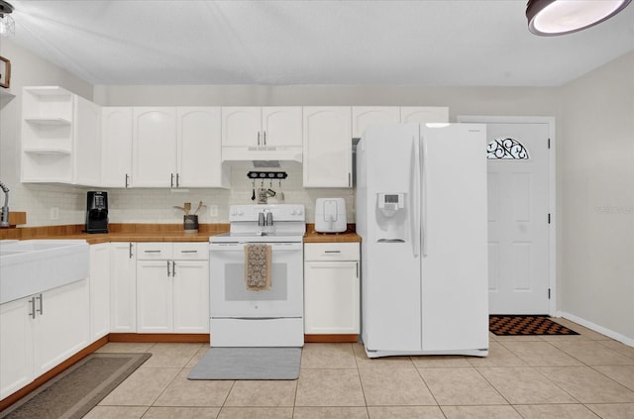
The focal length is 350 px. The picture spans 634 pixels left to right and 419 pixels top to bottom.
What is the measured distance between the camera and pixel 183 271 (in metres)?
3.06

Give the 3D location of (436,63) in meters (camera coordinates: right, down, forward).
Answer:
(1.11, -1.36, 3.26)

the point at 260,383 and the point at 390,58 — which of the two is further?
the point at 390,58

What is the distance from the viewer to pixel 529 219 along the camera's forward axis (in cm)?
386

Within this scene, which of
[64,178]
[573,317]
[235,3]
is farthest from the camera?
[573,317]

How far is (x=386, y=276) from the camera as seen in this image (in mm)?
2721

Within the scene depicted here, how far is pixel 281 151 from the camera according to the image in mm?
3395

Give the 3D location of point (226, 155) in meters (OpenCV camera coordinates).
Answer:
(-0.88, -0.53, 3.41)

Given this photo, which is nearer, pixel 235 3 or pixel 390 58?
pixel 235 3

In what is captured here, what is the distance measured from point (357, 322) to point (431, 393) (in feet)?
2.99

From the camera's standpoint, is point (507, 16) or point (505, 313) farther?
point (505, 313)

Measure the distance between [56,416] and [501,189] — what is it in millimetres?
4236

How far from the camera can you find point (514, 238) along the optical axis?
3.87 meters

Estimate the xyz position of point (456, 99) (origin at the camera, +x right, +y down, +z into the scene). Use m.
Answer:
(1.52, -1.20, 3.82)

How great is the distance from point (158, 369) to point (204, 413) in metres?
0.76

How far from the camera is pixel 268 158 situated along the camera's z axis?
338 cm

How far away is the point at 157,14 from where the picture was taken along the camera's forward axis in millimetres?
2449

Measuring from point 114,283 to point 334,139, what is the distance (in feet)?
7.81

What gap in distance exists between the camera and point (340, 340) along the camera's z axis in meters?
3.09

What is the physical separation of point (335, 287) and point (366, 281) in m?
0.32

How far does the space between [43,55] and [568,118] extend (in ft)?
16.9

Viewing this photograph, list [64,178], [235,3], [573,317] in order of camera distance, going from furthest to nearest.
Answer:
[573,317] → [64,178] → [235,3]

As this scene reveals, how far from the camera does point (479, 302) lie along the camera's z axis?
2.72 metres
